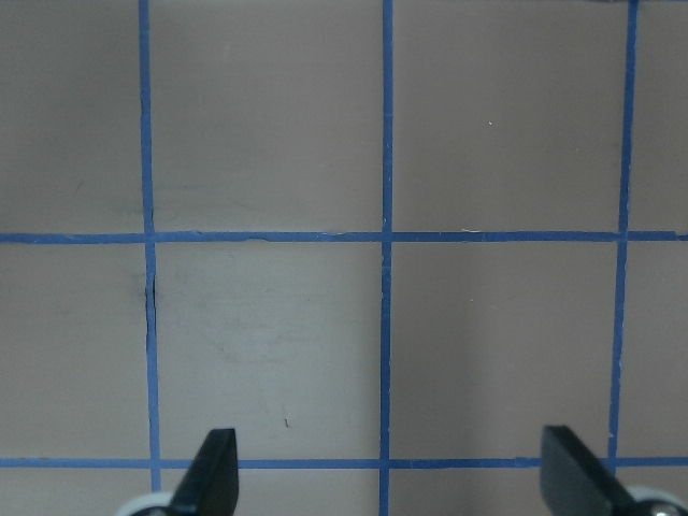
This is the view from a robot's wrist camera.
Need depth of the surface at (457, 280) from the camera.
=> 20.1 inches
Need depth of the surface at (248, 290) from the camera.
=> 20.1 inches
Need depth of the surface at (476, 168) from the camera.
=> 19.8 inches
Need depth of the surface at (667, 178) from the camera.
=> 19.9 inches
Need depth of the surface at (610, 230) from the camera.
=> 20.0 inches
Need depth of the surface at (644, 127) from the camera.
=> 19.7 inches
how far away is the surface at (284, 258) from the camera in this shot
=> 20.0 inches
